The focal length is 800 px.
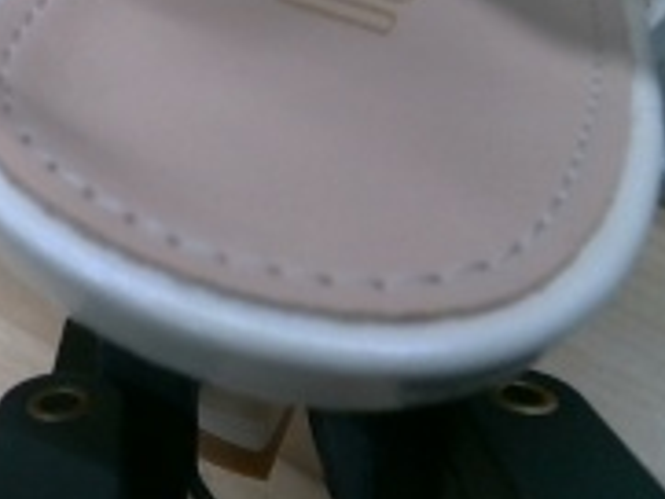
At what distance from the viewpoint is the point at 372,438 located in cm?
8.1

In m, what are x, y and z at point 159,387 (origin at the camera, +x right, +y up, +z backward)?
(-0.017, -0.014, -0.079)

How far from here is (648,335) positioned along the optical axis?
15.2 centimetres

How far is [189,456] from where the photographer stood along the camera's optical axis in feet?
0.264

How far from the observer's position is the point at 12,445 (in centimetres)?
6.5

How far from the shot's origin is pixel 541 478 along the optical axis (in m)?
0.068

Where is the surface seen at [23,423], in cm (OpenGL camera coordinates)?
(-2.7, -1.6, -6.8)

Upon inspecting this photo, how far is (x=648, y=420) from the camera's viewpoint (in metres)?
0.147

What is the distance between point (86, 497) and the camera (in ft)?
0.198

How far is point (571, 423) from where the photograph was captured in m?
0.077

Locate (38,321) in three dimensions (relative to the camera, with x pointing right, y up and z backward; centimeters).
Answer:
(-5.2, -1.3, -13.6)

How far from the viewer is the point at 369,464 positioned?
0.081 meters
